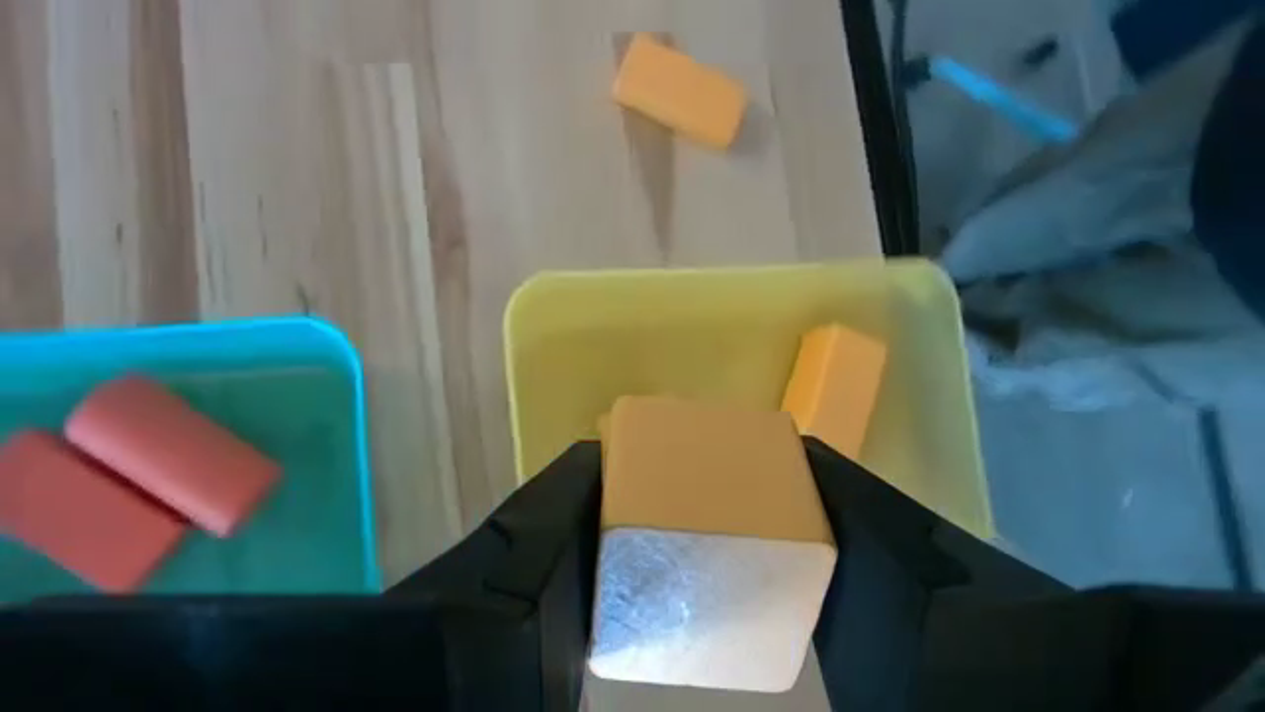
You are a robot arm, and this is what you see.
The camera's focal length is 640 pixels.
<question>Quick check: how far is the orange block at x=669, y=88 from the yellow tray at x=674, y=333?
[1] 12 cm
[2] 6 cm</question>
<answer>[1]</answer>
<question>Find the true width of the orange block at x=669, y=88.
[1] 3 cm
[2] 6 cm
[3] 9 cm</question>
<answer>[1]</answer>
